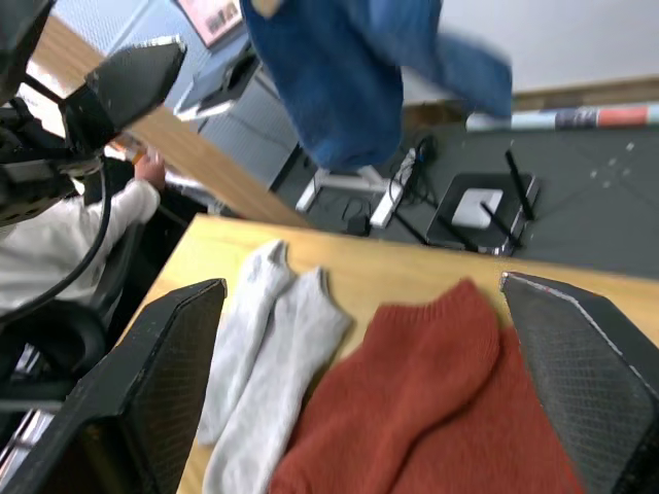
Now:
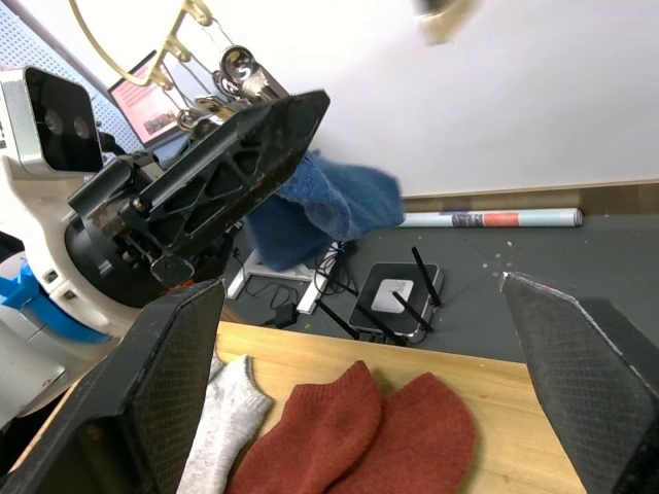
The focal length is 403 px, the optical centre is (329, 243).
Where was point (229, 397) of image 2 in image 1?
[301, 313]
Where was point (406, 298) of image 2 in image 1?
[493, 211]
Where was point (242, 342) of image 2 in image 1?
[316, 252]
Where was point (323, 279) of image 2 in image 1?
[399, 189]
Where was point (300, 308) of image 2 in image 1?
[373, 220]
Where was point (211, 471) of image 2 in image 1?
[284, 392]
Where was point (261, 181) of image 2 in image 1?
moved
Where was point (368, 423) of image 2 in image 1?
[480, 358]
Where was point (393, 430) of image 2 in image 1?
[516, 370]
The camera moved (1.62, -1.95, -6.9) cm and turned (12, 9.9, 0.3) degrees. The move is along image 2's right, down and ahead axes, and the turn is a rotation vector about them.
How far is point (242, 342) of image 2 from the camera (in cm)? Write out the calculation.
Same point in image 1: (316, 252)
Lens distortion: small
Corrected for the turn = (316, 252) rotated by (-12, -9.9, -0.3) degrees = (244, 340)
Shift in x = 244 - 242 = 2 px, too small to triangulate
Estimated depth ≈ 41.1 cm
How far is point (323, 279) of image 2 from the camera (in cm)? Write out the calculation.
Same point in image 1: (399, 189)
Lens distortion: small
Corrected for the turn = (399, 189) rotated by (-12, -9.9, -0.3) degrees = (328, 274)
Shift in x = 328 - 323 = 5 px, too small to triangulate
Estimated depth ≈ 133.8 cm
